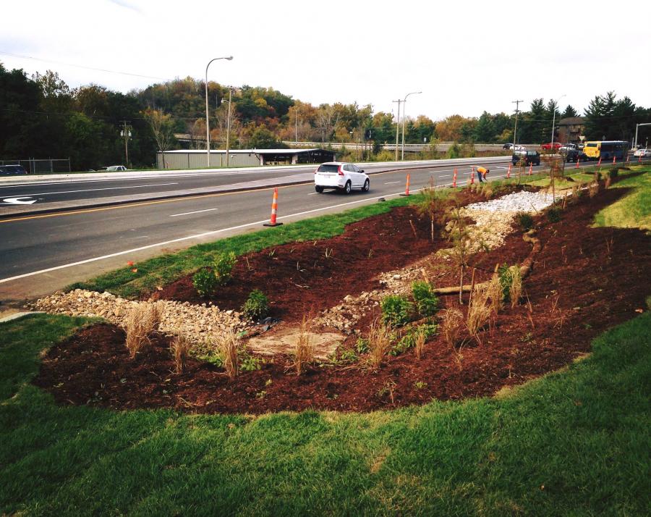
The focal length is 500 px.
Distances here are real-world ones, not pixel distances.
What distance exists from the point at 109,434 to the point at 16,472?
69 centimetres

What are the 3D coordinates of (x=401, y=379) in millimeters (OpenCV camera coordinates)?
(798, 1259, 5188)

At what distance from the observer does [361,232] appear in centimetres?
1416

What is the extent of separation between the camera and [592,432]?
3711mm

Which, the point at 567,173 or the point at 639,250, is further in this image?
the point at 567,173

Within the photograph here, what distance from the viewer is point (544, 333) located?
586 centimetres

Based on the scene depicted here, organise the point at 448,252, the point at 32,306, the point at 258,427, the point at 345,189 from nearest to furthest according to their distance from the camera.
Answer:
1. the point at 258,427
2. the point at 32,306
3. the point at 448,252
4. the point at 345,189

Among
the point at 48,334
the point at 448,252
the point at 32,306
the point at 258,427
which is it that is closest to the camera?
the point at 258,427

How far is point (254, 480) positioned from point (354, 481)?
694 mm

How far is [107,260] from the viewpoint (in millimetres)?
10328

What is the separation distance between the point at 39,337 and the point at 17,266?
460 centimetres

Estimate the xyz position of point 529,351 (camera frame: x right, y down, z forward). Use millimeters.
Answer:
(2237, 1018, 5434)

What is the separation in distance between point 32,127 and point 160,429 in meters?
59.9

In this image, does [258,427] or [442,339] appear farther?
[442,339]

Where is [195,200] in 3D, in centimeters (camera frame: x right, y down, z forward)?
(-526, -233, 2011)

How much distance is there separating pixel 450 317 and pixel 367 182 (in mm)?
19745

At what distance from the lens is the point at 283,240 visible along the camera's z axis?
41.1 ft

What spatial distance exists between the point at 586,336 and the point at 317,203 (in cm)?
1556

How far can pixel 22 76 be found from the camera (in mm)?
54875

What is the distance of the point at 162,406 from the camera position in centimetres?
466

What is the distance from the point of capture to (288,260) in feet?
35.2

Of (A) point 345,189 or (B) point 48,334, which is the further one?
(A) point 345,189

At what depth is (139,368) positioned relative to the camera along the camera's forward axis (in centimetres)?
544
